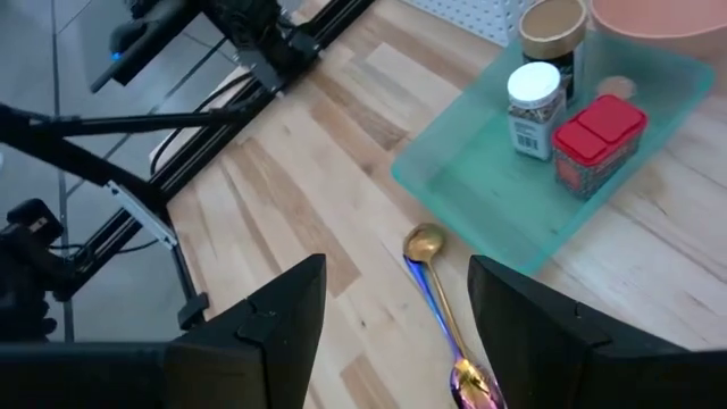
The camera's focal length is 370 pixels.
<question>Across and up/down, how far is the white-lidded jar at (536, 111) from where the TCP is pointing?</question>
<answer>149 mm right, then 18 mm up</answer>
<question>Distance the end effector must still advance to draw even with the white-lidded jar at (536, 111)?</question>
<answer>257 mm</answer>
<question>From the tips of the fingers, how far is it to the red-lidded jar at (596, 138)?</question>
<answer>293 mm</answer>
